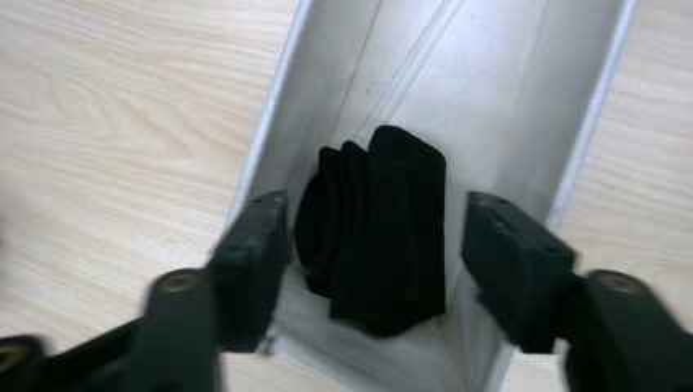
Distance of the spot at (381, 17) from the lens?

~21.7 centimetres

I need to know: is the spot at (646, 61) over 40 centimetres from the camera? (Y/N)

N

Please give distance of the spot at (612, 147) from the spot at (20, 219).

~39.0 centimetres

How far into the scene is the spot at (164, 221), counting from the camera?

~23.4 centimetres

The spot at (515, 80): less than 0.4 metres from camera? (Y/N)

Y

